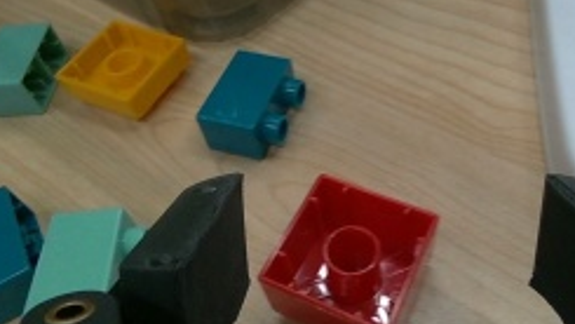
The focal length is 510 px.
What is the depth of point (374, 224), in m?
0.127
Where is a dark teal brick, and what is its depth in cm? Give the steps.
Pixel: (245, 113)
Endpoints: (229, 152), (276, 57)
Span in the image = √((276 − 229)² + (152 − 57)²) = 106 px
True span ≈ 3.4 cm
Depth = focal length × true span ÷ span in the image = 510 × 3.4 ÷ 106 = 16.4 cm
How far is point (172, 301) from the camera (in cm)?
6.7
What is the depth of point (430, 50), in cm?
18.6
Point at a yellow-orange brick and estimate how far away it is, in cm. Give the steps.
Pixel: (123, 69)
Endpoints: (93, 104), (158, 31)
Span in the image = √((158 − 93)² + (104 − 31)²) = 98 px
True span ≈ 3.4 cm
Depth = focal length × true span ÷ span in the image = 510 × 3.4 ÷ 98 = 17.7 cm
